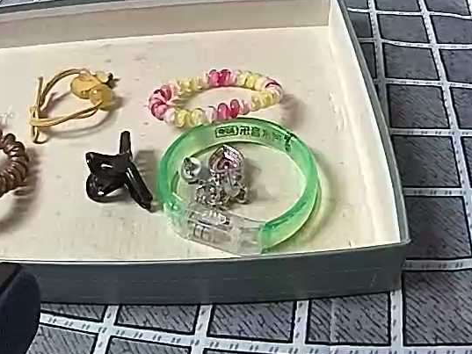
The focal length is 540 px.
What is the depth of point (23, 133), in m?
0.290
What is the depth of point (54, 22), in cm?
35.6
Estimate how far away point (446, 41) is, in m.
0.353
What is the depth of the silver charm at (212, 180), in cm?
26.0
